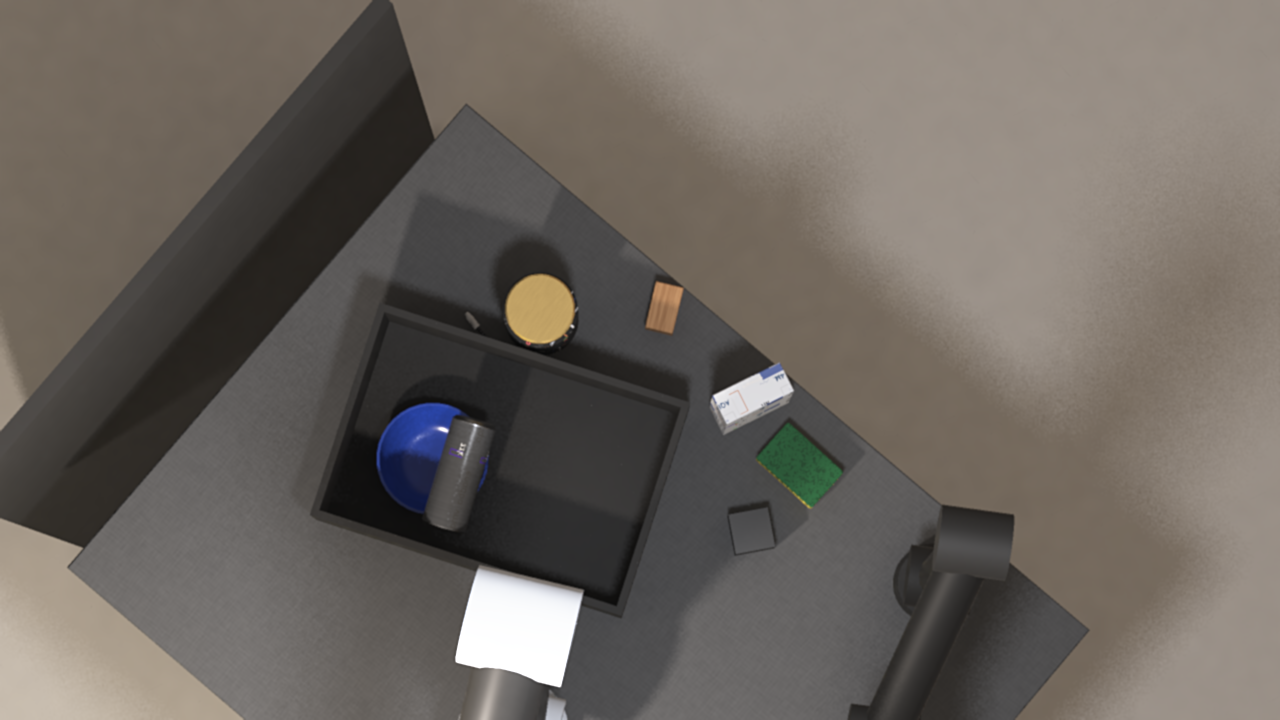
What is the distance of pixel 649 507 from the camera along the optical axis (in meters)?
5.159

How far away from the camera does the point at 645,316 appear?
5.298 meters

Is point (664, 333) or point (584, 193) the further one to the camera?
point (584, 193)

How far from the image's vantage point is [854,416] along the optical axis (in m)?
6.193

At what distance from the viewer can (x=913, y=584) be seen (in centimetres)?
510.1

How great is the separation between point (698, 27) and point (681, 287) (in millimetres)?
1041

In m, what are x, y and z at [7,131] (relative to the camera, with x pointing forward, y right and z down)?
(6.223, -0.885, -0.320)

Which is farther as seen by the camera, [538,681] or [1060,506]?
[1060,506]

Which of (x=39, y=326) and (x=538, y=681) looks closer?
(x=538, y=681)

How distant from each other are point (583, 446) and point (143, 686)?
1128 millimetres

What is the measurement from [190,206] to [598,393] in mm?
1122

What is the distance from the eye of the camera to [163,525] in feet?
17.306

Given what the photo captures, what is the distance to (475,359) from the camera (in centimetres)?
529.0

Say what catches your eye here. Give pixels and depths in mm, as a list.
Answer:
- sponge (799, 465): 5254 mm
- cube (751, 531): 5229 mm

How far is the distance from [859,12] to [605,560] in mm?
1261

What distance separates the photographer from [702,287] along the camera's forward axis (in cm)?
620.8

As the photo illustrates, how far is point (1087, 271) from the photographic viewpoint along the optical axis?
6.212m

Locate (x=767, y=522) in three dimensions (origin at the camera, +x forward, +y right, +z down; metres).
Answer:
(5.230, 0.150, 0.191)
